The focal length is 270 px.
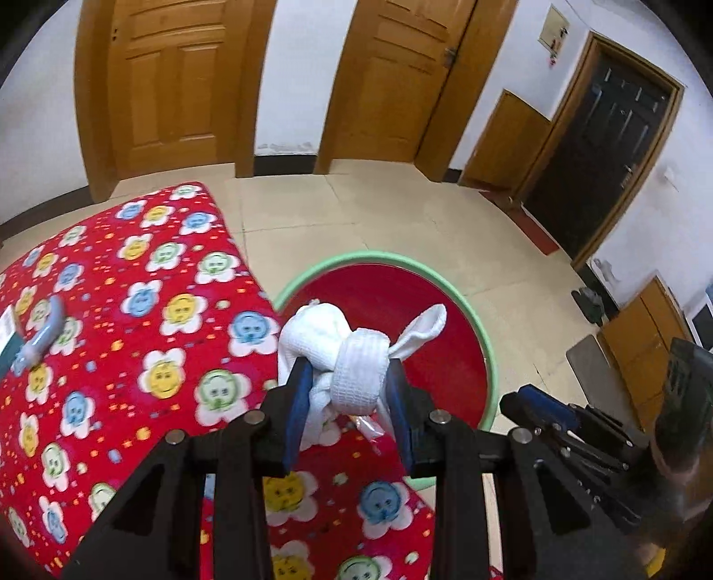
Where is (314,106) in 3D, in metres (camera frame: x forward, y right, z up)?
(1.140, -0.196, 0.950)

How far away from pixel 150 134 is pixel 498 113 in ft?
7.31

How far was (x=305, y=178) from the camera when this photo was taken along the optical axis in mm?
1428

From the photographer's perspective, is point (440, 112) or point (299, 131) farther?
point (440, 112)

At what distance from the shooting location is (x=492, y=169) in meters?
1.88

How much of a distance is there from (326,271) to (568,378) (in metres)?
1.33

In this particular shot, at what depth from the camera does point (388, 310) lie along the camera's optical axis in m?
0.35

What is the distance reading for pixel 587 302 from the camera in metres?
1.37

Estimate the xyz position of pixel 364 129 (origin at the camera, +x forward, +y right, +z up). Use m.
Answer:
(1.576, 0.074, 1.092)

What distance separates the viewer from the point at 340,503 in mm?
125

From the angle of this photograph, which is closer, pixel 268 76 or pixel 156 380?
pixel 156 380

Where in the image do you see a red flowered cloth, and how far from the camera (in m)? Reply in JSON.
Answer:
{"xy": [134, 335], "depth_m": 0.156}

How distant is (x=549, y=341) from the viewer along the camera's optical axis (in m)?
1.10

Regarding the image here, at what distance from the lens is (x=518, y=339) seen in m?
1.05

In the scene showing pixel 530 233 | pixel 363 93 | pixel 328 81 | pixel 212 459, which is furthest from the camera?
pixel 530 233

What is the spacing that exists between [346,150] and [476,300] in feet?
4.17

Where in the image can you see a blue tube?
(45, 330)

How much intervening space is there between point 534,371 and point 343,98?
5.197 feet

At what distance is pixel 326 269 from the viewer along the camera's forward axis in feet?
0.95
